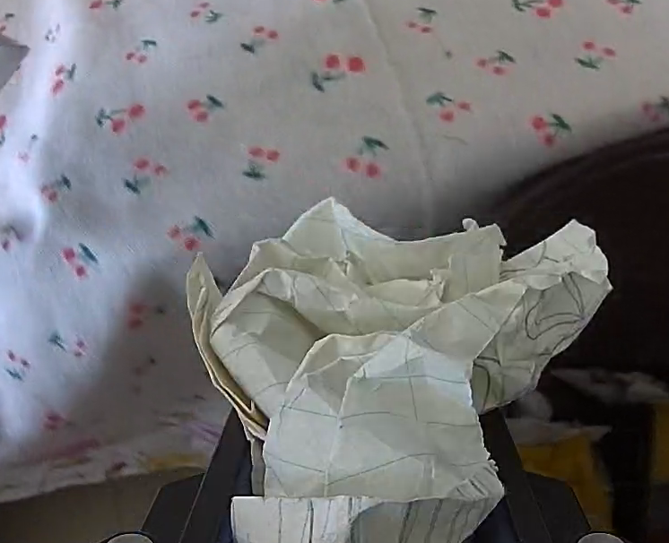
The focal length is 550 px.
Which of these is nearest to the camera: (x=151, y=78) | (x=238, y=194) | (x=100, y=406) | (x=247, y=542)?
(x=247, y=542)

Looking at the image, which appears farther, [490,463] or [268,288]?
[268,288]

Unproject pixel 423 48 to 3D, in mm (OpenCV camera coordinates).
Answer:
(28, -71, 191)

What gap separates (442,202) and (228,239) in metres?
0.06

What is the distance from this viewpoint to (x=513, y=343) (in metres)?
0.10

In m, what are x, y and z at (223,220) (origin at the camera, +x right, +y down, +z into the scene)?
(-0.031, -0.014, 0.177)

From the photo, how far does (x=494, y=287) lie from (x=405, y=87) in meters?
0.10

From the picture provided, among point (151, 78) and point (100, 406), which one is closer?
point (151, 78)

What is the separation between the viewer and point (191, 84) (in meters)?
0.20

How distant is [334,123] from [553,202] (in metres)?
0.07

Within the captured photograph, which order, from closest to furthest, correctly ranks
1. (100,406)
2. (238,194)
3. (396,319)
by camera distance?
(396,319) < (238,194) < (100,406)

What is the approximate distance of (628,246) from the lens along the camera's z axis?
0.24m

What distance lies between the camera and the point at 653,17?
183mm

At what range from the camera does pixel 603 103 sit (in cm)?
17.3

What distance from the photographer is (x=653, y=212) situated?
0.705ft

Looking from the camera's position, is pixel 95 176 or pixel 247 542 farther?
pixel 95 176

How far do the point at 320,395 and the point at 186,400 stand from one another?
0.18 meters

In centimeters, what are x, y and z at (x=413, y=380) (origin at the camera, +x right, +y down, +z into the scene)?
(1.2, 1.6, 9.2)

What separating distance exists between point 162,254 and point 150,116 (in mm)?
52

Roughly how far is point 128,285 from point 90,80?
3.32 inches

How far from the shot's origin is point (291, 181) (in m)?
0.18

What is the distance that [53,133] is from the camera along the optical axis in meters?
0.20

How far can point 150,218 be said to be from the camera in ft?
0.59
